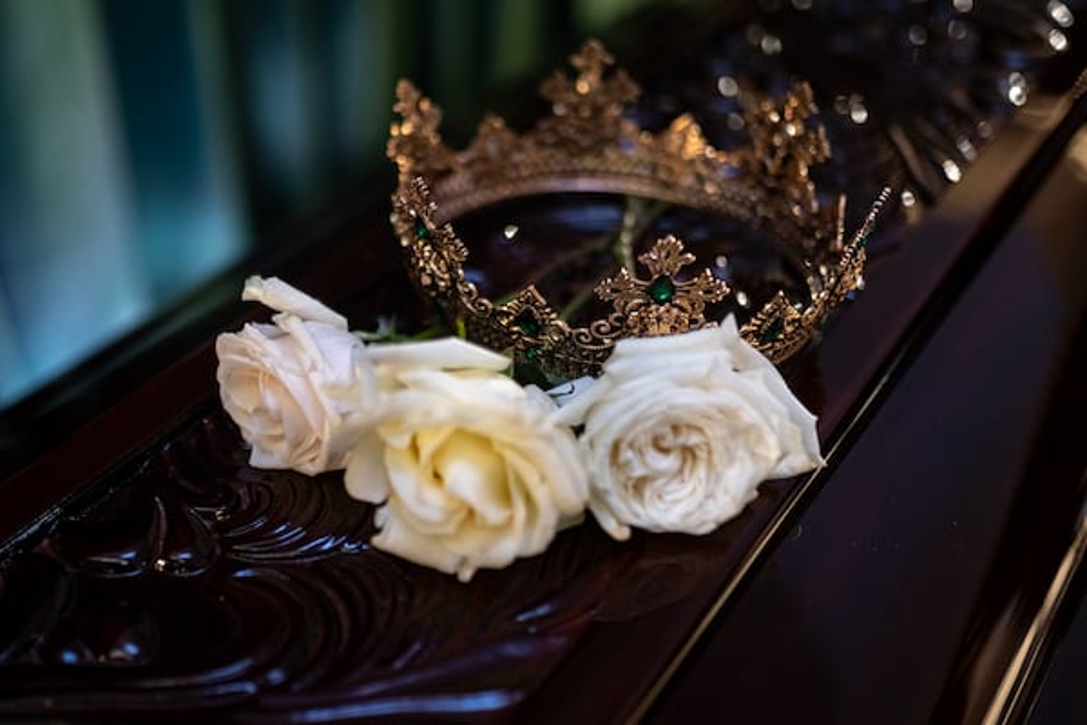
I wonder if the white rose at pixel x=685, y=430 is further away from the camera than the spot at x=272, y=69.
No
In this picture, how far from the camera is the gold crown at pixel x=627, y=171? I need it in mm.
I'd estimate 770 mm.
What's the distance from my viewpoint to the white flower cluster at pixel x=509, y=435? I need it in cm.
That's 51.8 cm.
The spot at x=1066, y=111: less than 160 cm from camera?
Yes
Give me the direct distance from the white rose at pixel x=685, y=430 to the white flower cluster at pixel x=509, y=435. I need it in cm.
It comes to 5.4 cm.
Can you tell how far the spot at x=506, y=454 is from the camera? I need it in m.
About 0.520 m from the camera.
